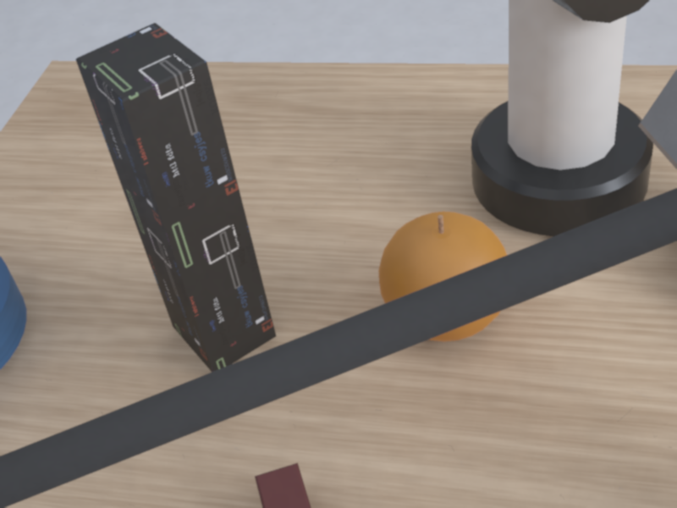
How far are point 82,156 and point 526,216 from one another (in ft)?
1.02

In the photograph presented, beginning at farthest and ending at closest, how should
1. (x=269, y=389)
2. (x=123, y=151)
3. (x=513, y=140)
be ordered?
(x=513, y=140), (x=123, y=151), (x=269, y=389)

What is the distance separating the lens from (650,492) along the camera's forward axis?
42.3 cm

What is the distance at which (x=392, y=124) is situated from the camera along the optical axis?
64.0cm

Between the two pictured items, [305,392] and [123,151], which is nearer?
[123,151]

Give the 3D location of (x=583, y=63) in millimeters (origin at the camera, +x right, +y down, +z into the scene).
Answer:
(125, -97, 485)

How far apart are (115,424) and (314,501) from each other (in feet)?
0.76

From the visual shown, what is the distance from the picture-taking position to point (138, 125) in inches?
15.42

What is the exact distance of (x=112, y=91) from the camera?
1.270ft

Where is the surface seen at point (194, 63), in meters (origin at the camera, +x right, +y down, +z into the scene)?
(-0.060, -0.079, 0.395)

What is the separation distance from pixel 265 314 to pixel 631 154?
0.22 m

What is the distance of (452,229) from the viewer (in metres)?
0.47

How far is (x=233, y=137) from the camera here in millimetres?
652

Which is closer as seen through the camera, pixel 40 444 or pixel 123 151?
pixel 40 444

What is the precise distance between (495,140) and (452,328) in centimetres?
35.0

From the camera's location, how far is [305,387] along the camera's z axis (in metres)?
0.23

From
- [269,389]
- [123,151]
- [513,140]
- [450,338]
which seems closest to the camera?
[269,389]

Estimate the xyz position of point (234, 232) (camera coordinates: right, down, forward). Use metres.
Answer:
(-0.050, -0.010, 0.456)

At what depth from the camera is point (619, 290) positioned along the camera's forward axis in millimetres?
510

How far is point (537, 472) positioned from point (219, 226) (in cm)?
18.6

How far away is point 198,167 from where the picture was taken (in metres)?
0.42

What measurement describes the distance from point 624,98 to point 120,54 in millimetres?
360

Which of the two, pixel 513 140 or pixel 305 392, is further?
pixel 513 140
